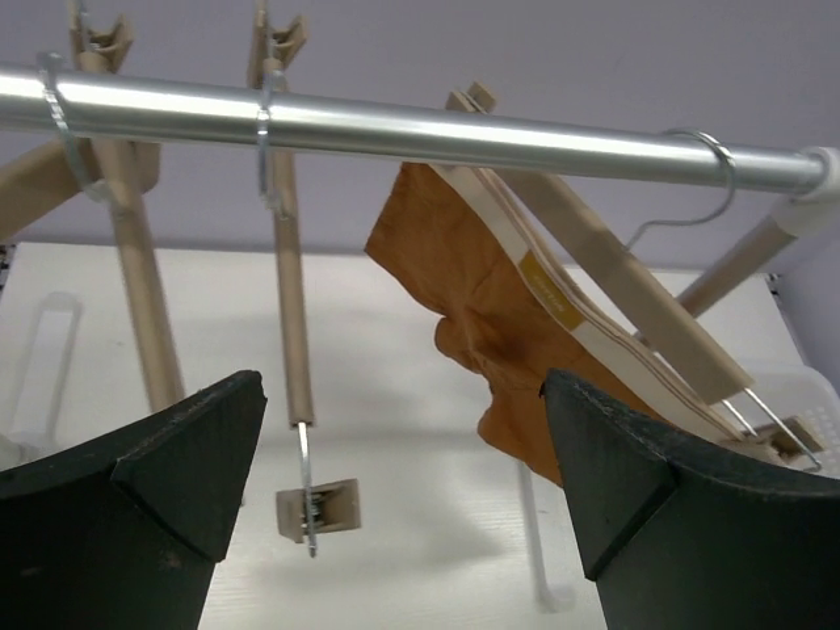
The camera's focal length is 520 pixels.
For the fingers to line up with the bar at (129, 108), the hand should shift 8.6 cm left.
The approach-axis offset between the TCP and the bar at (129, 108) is 7.2 cm.
